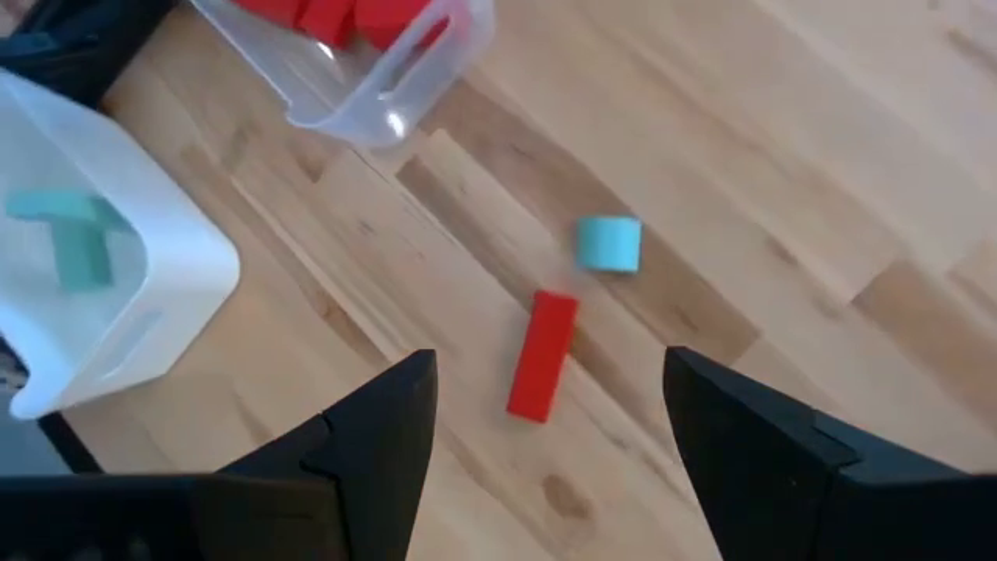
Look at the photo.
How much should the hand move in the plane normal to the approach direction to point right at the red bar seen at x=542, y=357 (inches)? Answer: In the end effector's frame, pointing the fingers straight at the red bar seen at x=542, y=357 calls for a shift of 0.4 in right and 3.6 in down.
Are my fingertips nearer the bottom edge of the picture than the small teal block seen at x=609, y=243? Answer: Yes.
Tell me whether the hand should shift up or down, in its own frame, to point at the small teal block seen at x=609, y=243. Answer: For pointing at the small teal block seen at x=609, y=243, the required vertical shift in the gripper's own frame is down.
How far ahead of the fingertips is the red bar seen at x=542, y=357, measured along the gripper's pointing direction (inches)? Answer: About 6.7 in along the axis.
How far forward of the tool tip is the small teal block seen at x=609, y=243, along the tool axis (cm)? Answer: Close to 18.4 cm.
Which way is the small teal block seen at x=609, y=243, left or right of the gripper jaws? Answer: It's right for the small teal block seen at x=609, y=243.
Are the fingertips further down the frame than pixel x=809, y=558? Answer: No.
